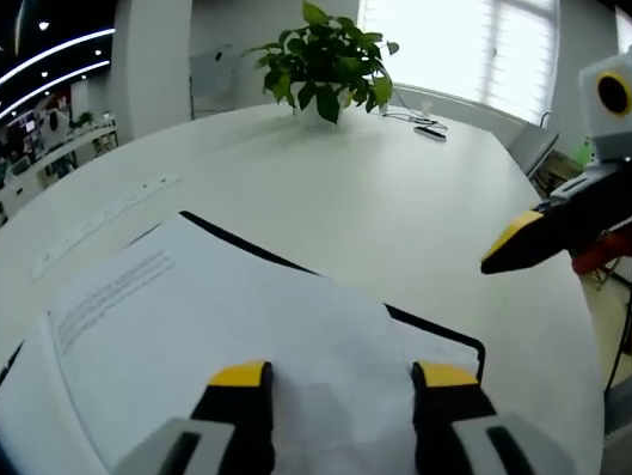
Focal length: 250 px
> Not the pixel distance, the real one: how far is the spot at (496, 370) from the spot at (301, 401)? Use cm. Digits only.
12.7
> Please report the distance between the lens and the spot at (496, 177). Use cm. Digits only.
43.4
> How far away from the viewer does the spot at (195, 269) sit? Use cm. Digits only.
18.0
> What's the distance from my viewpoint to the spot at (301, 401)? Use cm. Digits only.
10.4
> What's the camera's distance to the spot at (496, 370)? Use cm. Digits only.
11.7
